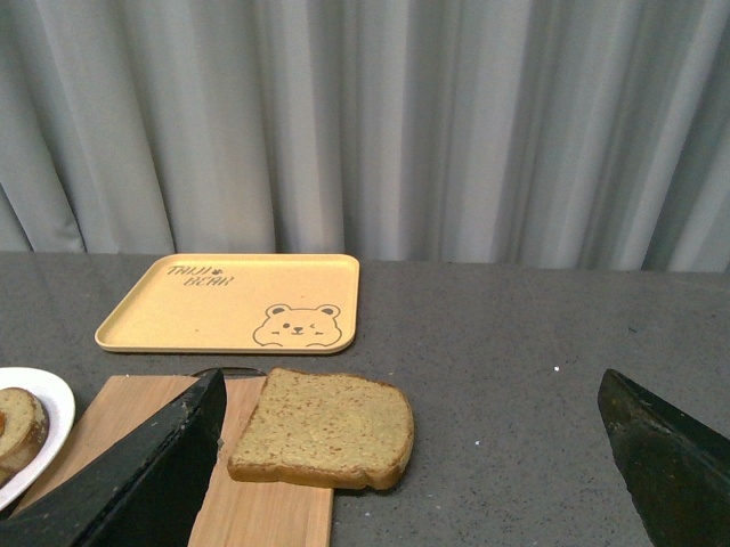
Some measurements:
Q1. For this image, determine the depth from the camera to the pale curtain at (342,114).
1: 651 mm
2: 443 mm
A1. 1

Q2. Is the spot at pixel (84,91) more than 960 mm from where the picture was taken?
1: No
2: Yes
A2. 1

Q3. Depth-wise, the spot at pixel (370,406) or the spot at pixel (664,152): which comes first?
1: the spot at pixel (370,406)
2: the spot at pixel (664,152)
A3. 1

